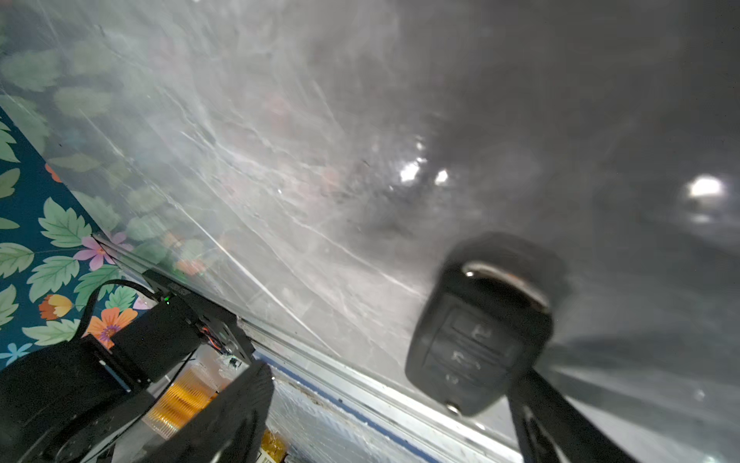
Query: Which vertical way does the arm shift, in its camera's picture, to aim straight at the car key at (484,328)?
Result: Up
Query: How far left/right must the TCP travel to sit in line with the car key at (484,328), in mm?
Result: Right: 29 mm
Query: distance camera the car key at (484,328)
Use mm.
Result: 76 mm
